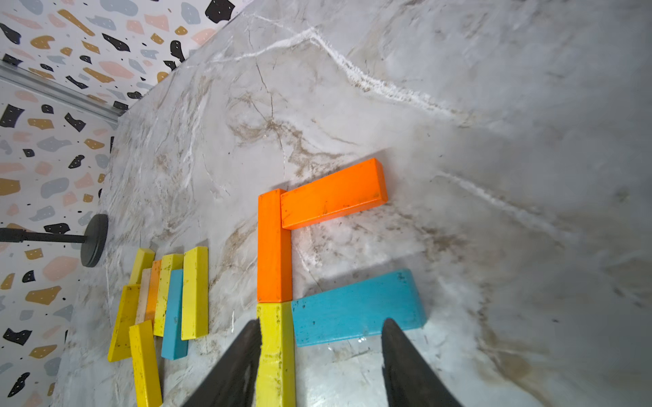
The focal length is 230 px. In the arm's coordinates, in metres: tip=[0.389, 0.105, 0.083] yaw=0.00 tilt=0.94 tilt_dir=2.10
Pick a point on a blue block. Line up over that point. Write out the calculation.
Blue block: at (347, 312)
Going straight down, the gripper lands at: (372, 316)
Offset right in the image ≈ -0.017 m
Offset up in the image ≈ 0.001 m
Image right, in the arm's axes = (cos(yaw), sin(yaw)) = (cos(0.00), sin(0.00)) = (1.000, 0.000)
Image up, in the arm's axes = (-sin(yaw), cos(yaw)) = (0.000, 1.000)
Move = offset right · image right + offset up · image up = -0.017 · (1.000, 0.000) + 0.001 · (0.000, 1.000) = (-0.017, 0.001) m
Target = tip + move = (0.389, 0.105) + (-0.017, 0.001) = (0.372, 0.106) m
Length of the move = √((-0.017)² + 0.001²) = 0.017 m
Lined up before moving (within 0.02 m)? 0.017 < 0.02, so yes
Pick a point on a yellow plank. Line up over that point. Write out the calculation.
Yellow plank: at (119, 348)
Going straight down, the gripper lands at: (372, 316)
Offset right in the image ≈ -0.365 m
Offset up in the image ≈ -0.066 m
Image right, in the arm's axes = (cos(yaw), sin(yaw)) = (cos(0.00), sin(0.00)) = (1.000, 0.000)
Image up, in the arm's axes = (-sin(yaw), cos(yaw)) = (0.000, 1.000)
Move = offset right · image right + offset up · image up = -0.365 · (1.000, 0.000) + (-0.066) · (0.000, 1.000) = (-0.365, -0.066) m
Target = tip + move = (0.389, 0.105) + (-0.365, -0.066) = (0.024, 0.039) m
Length of the move = √((-0.365)² + (-0.066)²) = 0.371 m
Lined up before moving (within 0.02 m)? 0.371 ≥ 0.02, so no
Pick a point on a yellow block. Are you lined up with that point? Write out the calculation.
Yellow block: at (195, 257)
Going straight down, the gripper lands at: (372, 316)
Offset right in the image ≈ -0.211 m
Offset up in the image ≈ 0.041 m
Image right, in the arm's axes = (cos(yaw), sin(yaw)) = (cos(0.00), sin(0.00)) = (1.000, 0.000)
Image up, in the arm's axes = (-sin(yaw), cos(yaw)) = (0.000, 1.000)
Move = offset right · image right + offset up · image up = -0.211 · (1.000, 0.000) + 0.041 · (0.000, 1.000) = (-0.211, 0.041) m
Target = tip + move = (0.389, 0.105) + (-0.211, 0.041) = (0.178, 0.146) m
Length of the move = √((-0.211)² + 0.041²) = 0.215 m
Lined up (within 0.02 m)? 0.215 ≥ 0.02, so no
